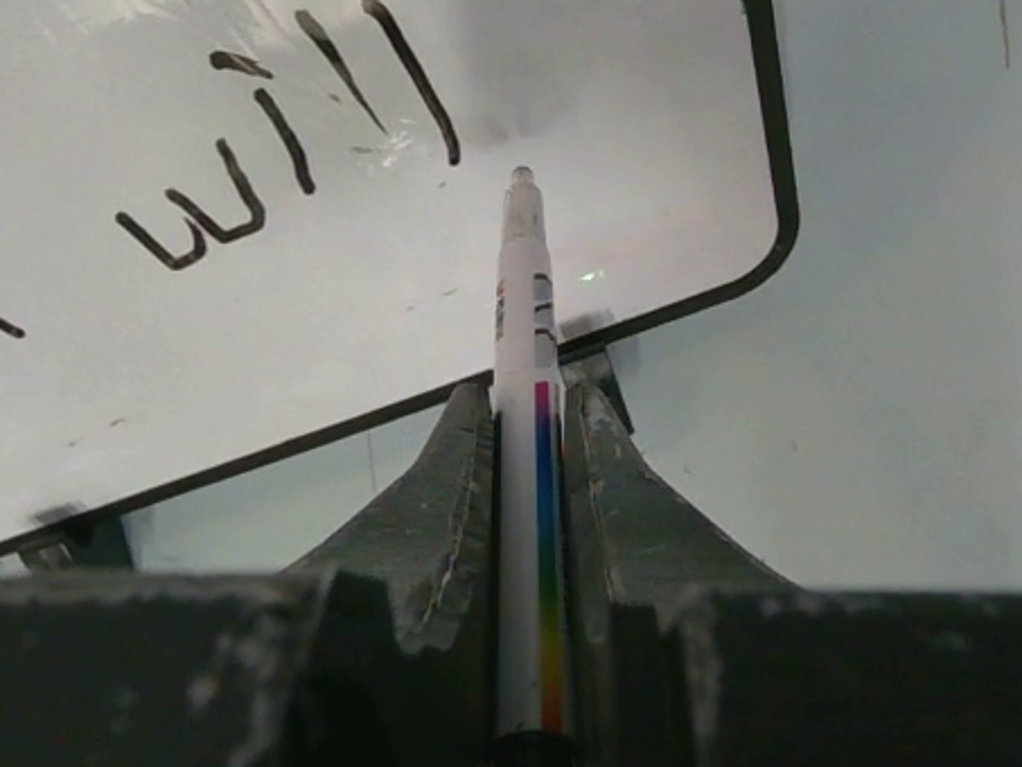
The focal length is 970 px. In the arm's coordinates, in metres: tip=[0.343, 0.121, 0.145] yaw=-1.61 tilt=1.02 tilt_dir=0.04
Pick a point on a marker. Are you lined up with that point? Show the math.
Marker: pixel (535, 754)
Where the gripper would land if lowered straight down: (536, 408)
Gap right in the picture ≈ 0.007 m
Gap up in the picture ≈ -0.033 m
Picture right, in the arm's axes = (cos(yaw), sin(yaw)) = (cos(-1.61), sin(-1.61)) = (-0.039, -0.999)
Picture up, in the arm's axes = (-sin(yaw), cos(yaw)) = (0.999, -0.039)
Move = gap right * picture right + gap up * picture up = 0.007 * (-0.039, -0.999) + (-0.033) * (0.999, -0.039) = (-0.033, -0.006) m
New position = tip + move = (0.343, 0.121) + (-0.033, -0.006) = (0.310, 0.115) m
Length of the move = sqrt((-0.033)^2 + (-0.006)^2) = 0.034 m
Lined up (within 0.02 m)? 0.034 >= 0.02, so no
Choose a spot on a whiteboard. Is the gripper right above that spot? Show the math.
Whiteboard: pixel (84, 57)
Where the gripper would land if lowered straight down: (536, 408)
Gap right in the picture ≈ -0.087 m
Gap up in the picture ≈ 0.066 m
Picture right, in the arm's axes = (cos(yaw), sin(yaw)) = (cos(-1.61), sin(-1.61)) = (-0.039, -0.999)
Picture up, in the arm's axes = (-sin(yaw), cos(yaw)) = (0.999, -0.039)
Move = gap right * picture right + gap up * picture up = -0.087 * (-0.039, -0.999) + 0.066 * (0.999, -0.039) = (0.069, 0.084) m
New position = tip + move = (0.343, 0.121) + (0.069, 0.084) = (0.412, 0.205) m
Length of the move = sqrt(0.069^2 + 0.084^2) = 0.109 m
Lined up (within 0.02 m)? 0.109 >= 0.02, so no
